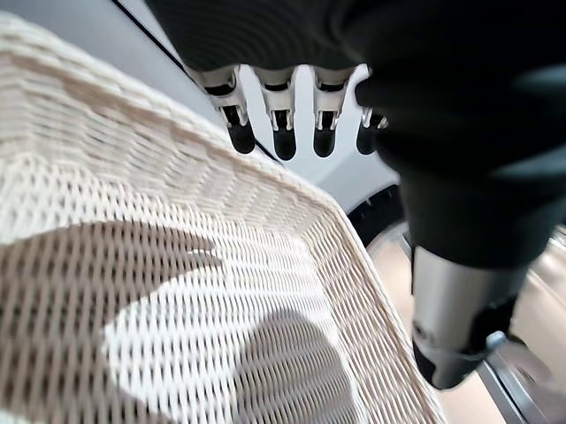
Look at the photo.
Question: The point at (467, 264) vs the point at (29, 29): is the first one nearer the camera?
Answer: Yes

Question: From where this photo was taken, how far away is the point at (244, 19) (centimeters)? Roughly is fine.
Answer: 6 centimeters

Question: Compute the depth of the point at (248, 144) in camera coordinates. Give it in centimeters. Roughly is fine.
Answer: 14 centimeters

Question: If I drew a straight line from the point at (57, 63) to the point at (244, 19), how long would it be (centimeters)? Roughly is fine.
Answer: 13 centimeters

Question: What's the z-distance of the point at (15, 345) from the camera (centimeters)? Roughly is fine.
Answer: 11 centimeters

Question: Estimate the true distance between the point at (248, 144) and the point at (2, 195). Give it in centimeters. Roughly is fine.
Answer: 12 centimeters

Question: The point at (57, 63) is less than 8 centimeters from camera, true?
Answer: No

